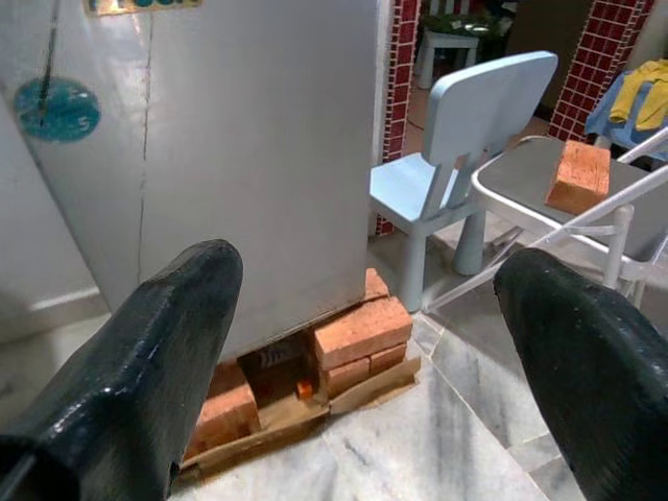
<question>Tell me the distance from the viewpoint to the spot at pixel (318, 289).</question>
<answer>78.5 cm</answer>
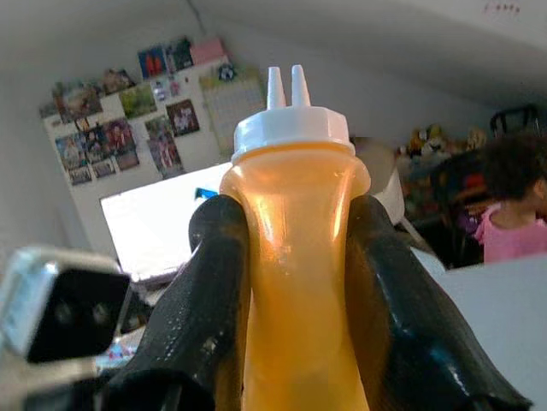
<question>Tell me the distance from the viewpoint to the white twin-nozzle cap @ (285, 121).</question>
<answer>9.5 cm</answer>
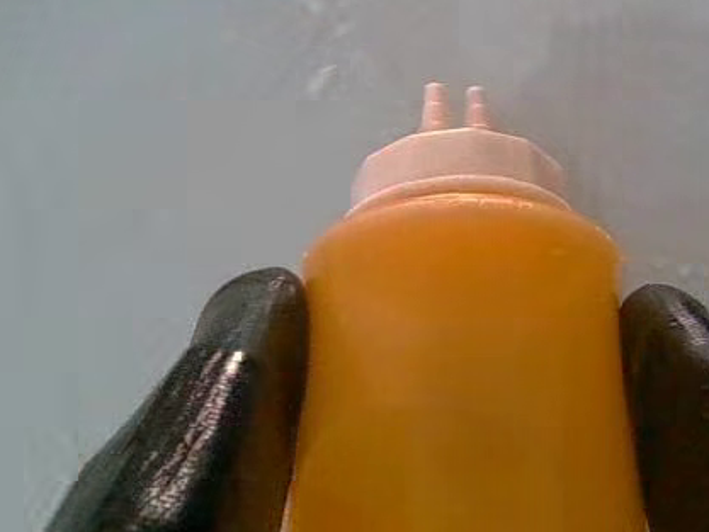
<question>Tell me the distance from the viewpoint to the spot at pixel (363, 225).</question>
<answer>9.5 cm</answer>
